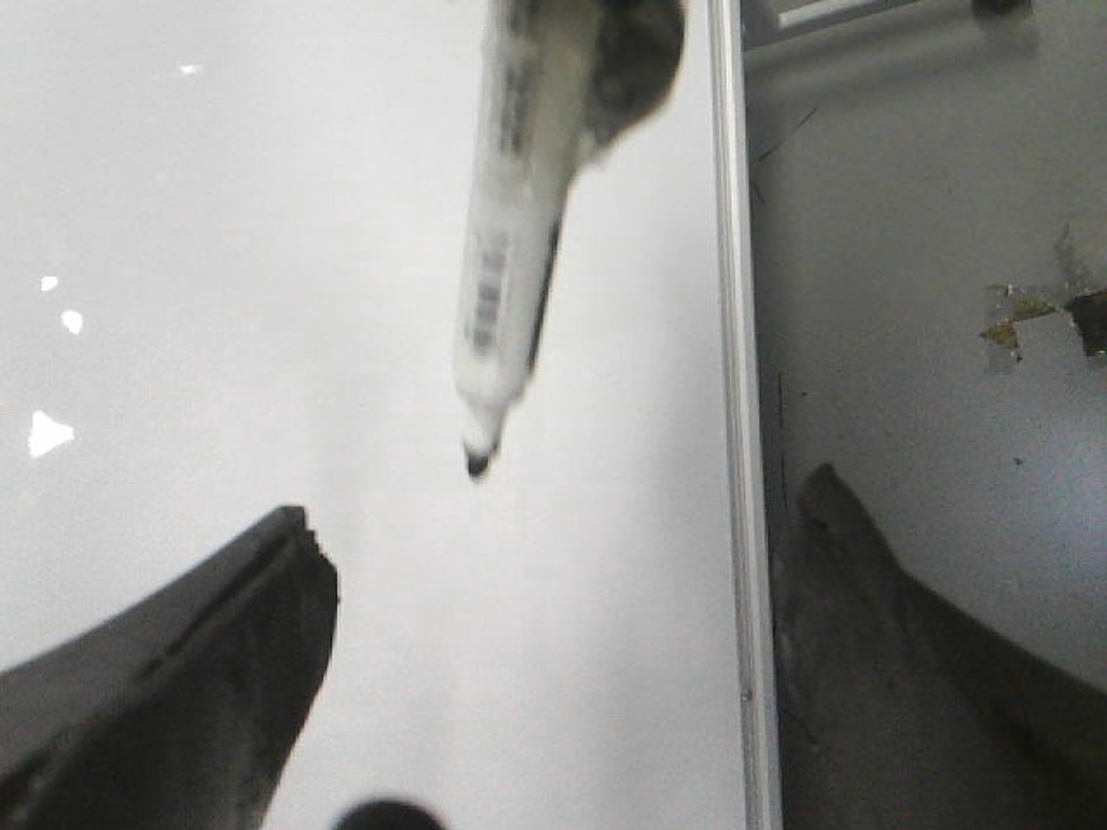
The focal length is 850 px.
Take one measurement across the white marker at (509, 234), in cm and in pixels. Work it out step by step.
Real size ≈ 1.4 cm
Opposite edges: (468, 229), (556, 241)
Size in the image = √((556 − 468)² + (241 − 229)²) = 89 px
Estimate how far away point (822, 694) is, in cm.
9.5
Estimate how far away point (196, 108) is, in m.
0.289
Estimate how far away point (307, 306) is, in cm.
29.5
